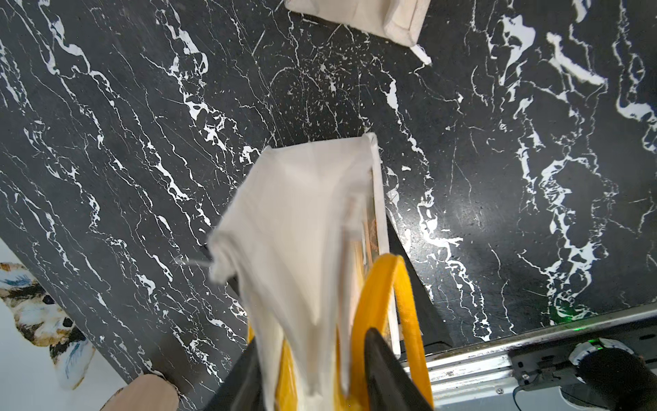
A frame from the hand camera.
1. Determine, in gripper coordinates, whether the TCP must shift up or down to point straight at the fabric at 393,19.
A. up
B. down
A. up
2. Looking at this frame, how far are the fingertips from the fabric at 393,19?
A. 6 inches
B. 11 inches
B. 11 inches
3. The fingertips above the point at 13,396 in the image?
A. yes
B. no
A. yes
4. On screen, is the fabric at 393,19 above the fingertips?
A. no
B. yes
B. yes
